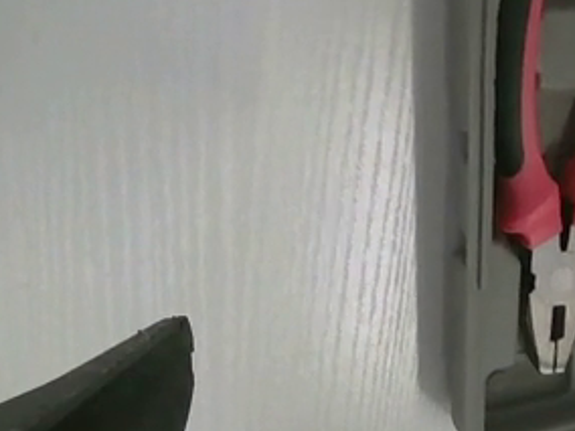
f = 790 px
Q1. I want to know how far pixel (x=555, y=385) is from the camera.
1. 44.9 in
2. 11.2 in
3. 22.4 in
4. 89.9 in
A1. 2. 11.2 in

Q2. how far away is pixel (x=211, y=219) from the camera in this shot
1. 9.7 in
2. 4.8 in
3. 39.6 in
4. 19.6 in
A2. 1. 9.7 in

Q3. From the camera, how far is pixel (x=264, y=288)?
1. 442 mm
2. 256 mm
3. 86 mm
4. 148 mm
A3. 2. 256 mm

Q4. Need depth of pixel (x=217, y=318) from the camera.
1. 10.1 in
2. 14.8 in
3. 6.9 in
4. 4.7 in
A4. 1. 10.1 in

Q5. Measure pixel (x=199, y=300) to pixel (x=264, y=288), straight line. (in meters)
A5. 0.020 m.

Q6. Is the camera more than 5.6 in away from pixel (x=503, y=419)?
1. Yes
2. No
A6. 1. Yes

